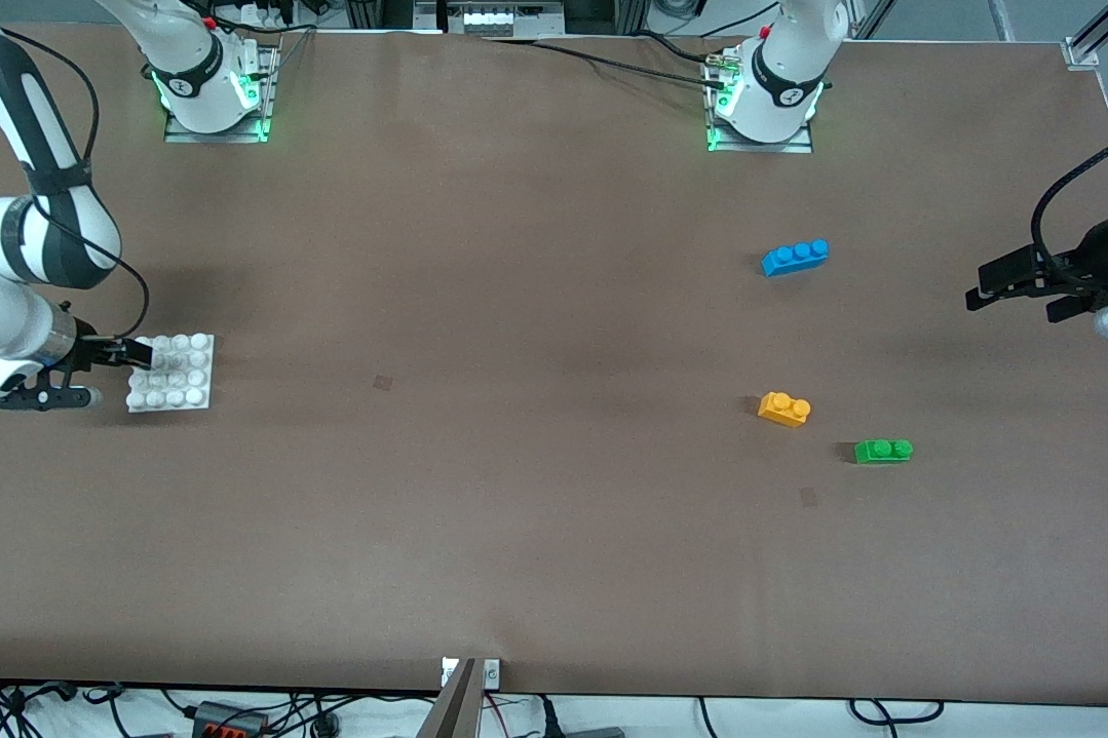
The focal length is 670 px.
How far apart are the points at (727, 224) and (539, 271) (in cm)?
35.1
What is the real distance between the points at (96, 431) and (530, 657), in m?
0.770
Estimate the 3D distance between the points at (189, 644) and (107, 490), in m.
0.275
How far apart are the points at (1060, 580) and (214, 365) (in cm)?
135.8
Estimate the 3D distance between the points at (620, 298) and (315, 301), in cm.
52.7
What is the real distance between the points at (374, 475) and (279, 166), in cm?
61.2
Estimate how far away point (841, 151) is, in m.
1.252
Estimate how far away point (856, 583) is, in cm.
100.5
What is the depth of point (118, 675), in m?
0.967
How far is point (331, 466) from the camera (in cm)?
106.4
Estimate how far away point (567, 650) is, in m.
0.977
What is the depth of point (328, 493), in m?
1.049
